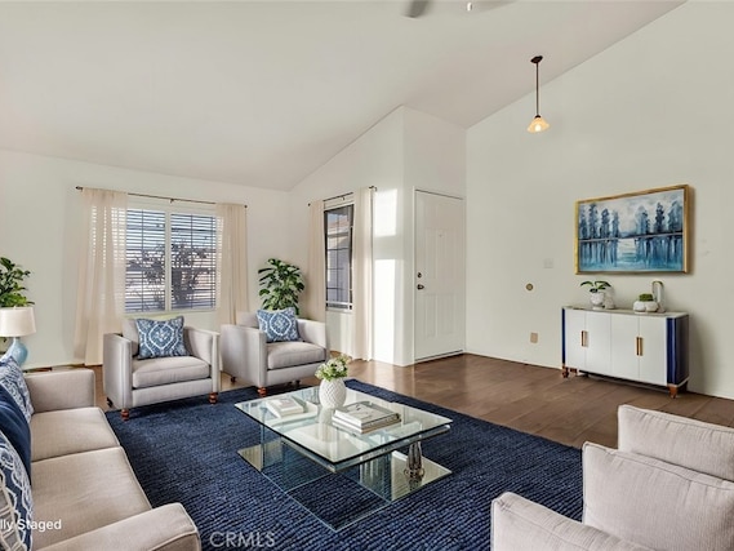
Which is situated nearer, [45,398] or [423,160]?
[45,398]

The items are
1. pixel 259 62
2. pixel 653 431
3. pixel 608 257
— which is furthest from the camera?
pixel 608 257

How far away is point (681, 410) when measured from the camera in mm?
3490

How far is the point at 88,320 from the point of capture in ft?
15.8

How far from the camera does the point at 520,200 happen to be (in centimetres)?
524

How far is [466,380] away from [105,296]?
4.38 metres

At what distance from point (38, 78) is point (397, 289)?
400 centimetres

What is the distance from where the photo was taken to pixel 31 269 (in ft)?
15.0

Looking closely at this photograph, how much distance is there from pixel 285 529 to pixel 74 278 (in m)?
4.50

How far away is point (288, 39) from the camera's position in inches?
137

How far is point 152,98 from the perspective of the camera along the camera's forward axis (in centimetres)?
388

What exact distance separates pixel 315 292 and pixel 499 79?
363cm

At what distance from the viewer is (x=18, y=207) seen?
450 cm

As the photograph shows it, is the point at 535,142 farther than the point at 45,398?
Yes

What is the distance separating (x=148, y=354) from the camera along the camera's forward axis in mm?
3429

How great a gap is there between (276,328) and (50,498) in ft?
9.14

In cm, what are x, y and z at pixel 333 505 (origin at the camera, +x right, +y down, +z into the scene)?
(-17, 113, 201)

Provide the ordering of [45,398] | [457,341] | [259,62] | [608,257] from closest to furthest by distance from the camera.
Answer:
[45,398]
[259,62]
[608,257]
[457,341]

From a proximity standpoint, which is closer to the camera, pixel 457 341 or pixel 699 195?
pixel 699 195

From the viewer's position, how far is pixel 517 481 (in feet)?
7.43

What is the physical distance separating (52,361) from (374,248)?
13.4ft

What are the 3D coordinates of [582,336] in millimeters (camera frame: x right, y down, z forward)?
(2313, 652, 4452)

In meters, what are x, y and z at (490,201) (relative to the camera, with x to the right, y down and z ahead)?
(1.66, -0.99, 5.52)
